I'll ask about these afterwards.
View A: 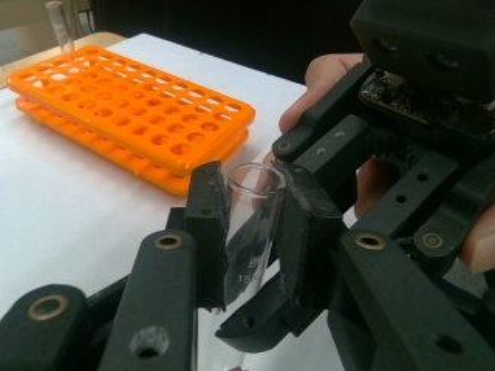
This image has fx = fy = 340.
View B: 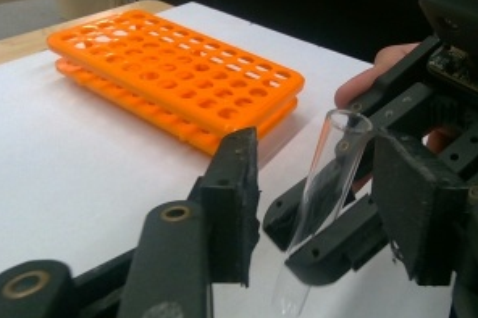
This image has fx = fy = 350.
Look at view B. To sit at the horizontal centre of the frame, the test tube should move left.
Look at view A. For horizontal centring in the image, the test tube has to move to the right.
